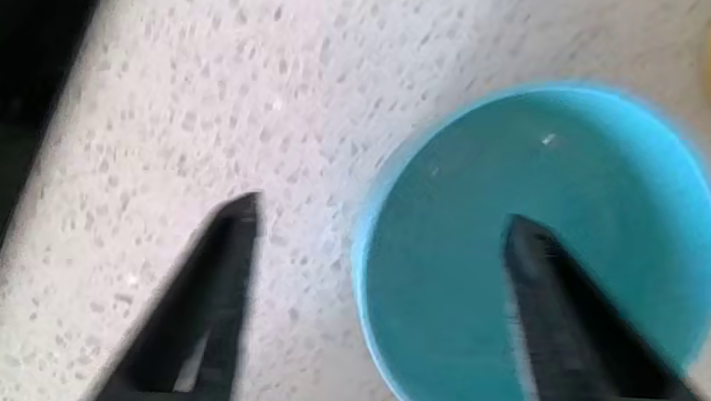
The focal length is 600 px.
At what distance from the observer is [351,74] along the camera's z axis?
0.211 m

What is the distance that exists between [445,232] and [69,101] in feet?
0.451

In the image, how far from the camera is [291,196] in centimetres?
21.1

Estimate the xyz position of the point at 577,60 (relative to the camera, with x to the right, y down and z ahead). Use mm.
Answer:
(79, -50, 222)

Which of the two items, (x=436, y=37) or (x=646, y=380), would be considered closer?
(x=646, y=380)

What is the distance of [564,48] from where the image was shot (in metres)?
0.221

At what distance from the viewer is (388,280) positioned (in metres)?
0.215

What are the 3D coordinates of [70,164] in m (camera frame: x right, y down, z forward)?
(-0.096, -0.012, 0.199)

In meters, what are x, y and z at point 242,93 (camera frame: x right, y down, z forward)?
(-0.038, -0.036, 0.205)

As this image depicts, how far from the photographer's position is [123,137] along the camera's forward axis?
0.658 ft

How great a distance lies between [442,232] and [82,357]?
137mm

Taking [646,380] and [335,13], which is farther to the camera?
[335,13]

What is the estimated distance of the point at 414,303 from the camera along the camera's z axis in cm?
21.7

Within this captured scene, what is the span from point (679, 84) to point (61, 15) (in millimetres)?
216

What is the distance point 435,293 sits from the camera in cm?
21.9

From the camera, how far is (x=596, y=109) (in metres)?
0.190

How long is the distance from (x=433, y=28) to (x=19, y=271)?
0.166m

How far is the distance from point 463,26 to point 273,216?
0.306 ft

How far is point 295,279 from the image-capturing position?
21.4 cm

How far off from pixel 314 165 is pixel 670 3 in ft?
0.459
